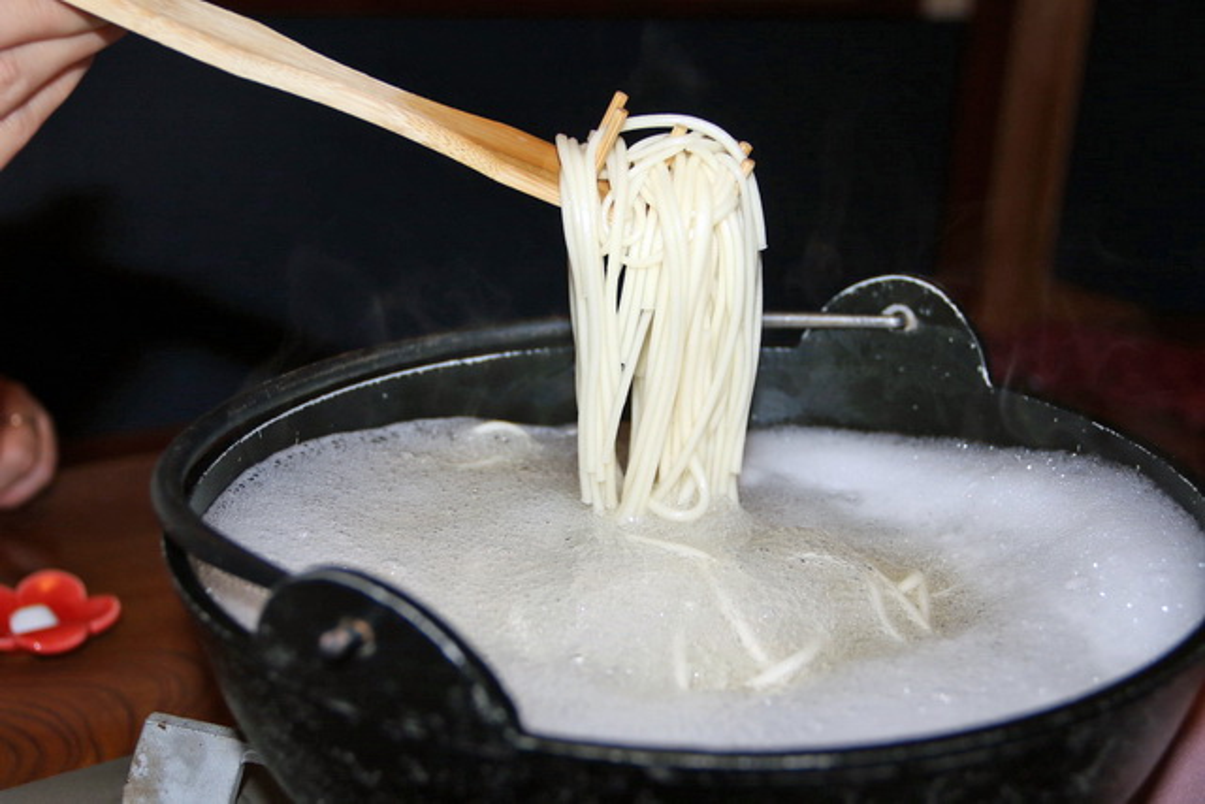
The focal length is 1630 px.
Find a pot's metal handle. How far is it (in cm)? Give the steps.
Position in the image: (379, 659)
Edges: (266, 603), (514, 725)
Span in pixels = sqrt((514 - 266)**2 + (725 - 603)**2) = 276 px
Actual span ~ 6.1 cm
Distance = focal length * actual span / span in pixels = 1630 * 6.1 / 276 = 36.0 cm
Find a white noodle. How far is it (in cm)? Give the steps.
Position in the image: (663, 315)
Edges: (659, 115), (667, 518)
Span in pixels = sqrt((667 - 659)**2 + (518 - 115)**2) = 403 px
Actual span ~ 12.7 cm
Distance = focal length * actual span / span in pixels = 1630 * 12.7 / 403 = 51.4 cm
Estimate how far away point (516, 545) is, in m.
0.50
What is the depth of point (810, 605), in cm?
47.1
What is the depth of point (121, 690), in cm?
55.1
